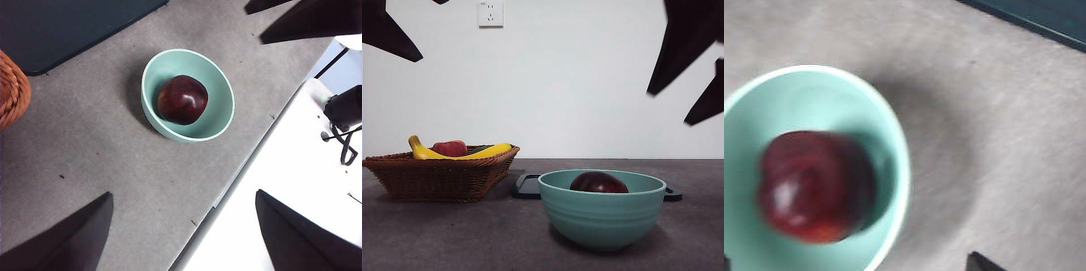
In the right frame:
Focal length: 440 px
Operator: How far the fingers are from the plum located at [815, 186] (mm)? Use a full sentence.
Robot: The distance separating the plum located at [815, 186] from the fingertips is 91 mm.
